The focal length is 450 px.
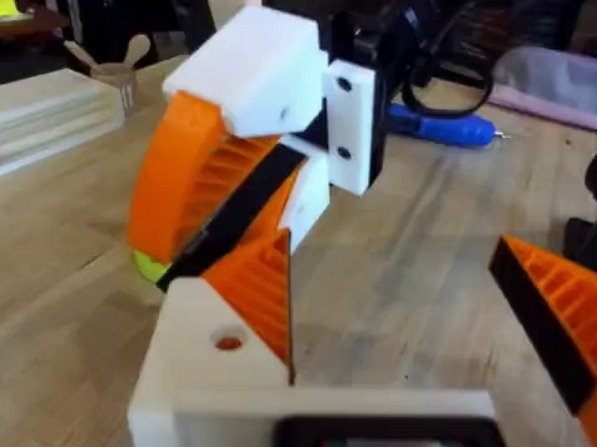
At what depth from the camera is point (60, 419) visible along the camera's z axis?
0.289 meters

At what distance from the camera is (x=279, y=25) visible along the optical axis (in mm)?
173

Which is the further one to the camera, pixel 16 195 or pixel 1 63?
pixel 1 63

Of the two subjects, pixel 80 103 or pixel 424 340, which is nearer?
pixel 424 340

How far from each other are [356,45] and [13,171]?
47.8 cm

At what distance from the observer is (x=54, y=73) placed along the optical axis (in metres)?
0.613

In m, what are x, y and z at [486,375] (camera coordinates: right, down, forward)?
(0.145, 0.117, 0.352)

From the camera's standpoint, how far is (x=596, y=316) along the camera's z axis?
0.418 feet

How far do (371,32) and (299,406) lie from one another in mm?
149

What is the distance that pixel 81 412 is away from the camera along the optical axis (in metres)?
0.293

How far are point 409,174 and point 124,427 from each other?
44.1cm

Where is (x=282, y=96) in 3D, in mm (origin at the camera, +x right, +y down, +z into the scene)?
(-6, -47, 168)

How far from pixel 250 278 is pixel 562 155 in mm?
682

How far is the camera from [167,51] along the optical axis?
7.024 feet

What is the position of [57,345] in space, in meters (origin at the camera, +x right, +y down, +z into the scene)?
(-0.180, 0.091, 0.332)

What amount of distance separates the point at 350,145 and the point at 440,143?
1.632ft

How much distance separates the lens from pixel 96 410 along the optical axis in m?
0.296

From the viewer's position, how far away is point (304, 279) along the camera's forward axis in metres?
0.414

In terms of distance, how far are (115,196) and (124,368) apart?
225mm

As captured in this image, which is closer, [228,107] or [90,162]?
[228,107]

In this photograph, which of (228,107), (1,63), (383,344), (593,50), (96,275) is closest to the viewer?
(228,107)

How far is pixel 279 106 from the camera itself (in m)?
0.168

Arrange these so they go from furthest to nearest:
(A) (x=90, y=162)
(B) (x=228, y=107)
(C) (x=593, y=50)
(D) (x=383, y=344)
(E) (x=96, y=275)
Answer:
(C) (x=593, y=50) > (A) (x=90, y=162) > (E) (x=96, y=275) > (D) (x=383, y=344) > (B) (x=228, y=107)
